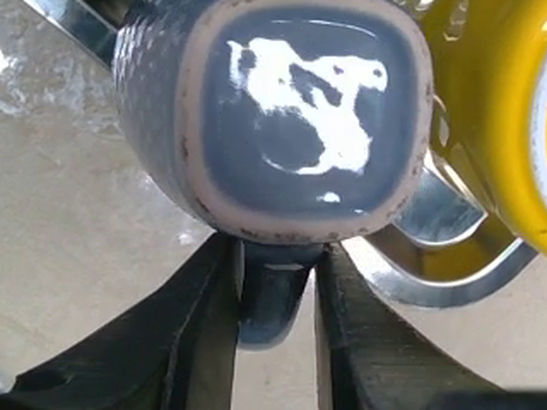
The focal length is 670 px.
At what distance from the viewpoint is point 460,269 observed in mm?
235

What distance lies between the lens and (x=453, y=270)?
235 mm

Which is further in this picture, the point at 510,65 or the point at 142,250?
the point at 142,250

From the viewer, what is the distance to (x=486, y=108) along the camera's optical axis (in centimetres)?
13.1

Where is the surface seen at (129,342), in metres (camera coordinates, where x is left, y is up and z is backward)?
(0.019, -0.018, -0.091)

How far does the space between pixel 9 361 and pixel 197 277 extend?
0.138 m

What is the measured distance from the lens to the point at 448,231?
23.5 centimetres

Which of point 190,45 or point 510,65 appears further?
point 510,65

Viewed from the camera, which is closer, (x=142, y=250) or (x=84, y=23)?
(x=84, y=23)

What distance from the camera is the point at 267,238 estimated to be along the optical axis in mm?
112

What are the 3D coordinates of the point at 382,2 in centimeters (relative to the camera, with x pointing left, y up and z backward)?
(-1.8, 3.3, -10.5)

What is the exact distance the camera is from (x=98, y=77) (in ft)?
0.644

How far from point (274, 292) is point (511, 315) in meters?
0.157

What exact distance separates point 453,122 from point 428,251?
3.79 inches

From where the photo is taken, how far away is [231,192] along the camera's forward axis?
0.107m

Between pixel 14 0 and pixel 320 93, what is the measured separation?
119 mm

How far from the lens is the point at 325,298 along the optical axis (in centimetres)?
10.9
